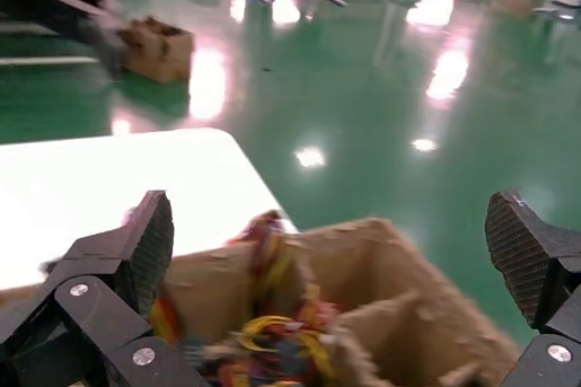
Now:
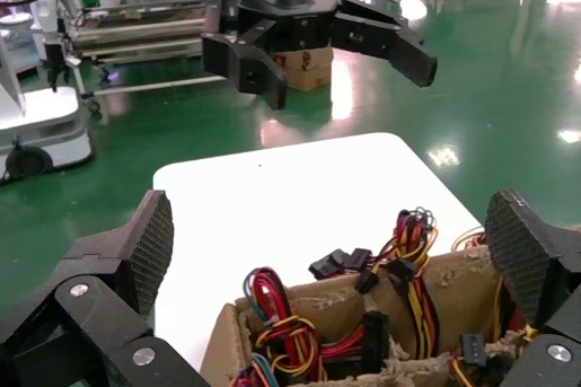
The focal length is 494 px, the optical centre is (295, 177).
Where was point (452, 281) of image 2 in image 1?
[197, 282]
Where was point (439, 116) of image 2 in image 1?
[300, 118]
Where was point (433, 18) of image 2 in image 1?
[302, 23]
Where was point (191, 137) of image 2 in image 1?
[28, 121]
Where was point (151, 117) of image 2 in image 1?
out of view
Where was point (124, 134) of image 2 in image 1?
out of view
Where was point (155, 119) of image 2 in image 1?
out of view
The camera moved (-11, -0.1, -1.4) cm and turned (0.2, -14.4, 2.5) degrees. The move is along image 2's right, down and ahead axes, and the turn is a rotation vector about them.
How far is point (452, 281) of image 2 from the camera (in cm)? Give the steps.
Match in image 1: (197, 282)
Lens distortion: small
Corrected for the turn = (197, 282) rotated by (-0.2, 14.4, -2.5) degrees = (327, 283)
Shift in x = 327 - 452 = -125 px
Pixels from centre = 327 - 295 = 32 px
Depth = (focal length * move right - pixels from centre * move ahead) / shift = (494 * (-11) - 32 * (-1.4)) / (-125) = (-5434 - (-44.8)) / (-125) = -5389.2 / (-125) = 43.1 cm
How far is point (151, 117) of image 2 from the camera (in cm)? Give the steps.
Match in image 1: out of view, so can't triangulate
Depth ~ 273.6 cm
